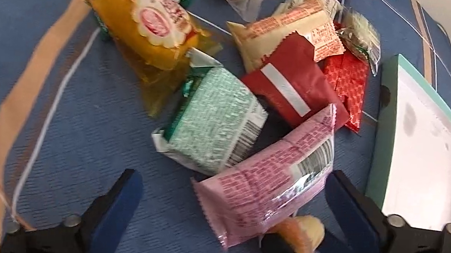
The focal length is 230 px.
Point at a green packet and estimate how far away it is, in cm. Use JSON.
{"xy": [214, 126], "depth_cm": 13.6}
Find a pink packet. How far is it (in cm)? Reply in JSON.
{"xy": [248, 198], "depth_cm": 10.9}
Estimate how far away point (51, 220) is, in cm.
11.1
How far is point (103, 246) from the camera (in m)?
0.065
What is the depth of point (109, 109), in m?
0.147
